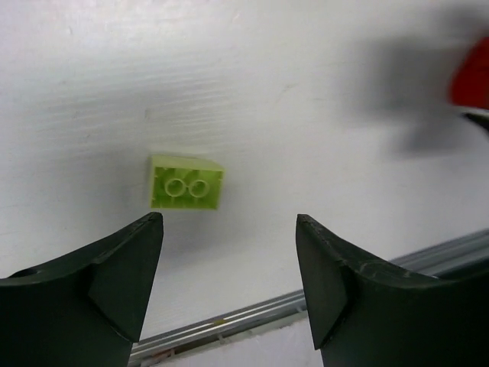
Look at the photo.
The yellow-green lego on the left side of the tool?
Yes.
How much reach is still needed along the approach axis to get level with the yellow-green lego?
4.5 cm.
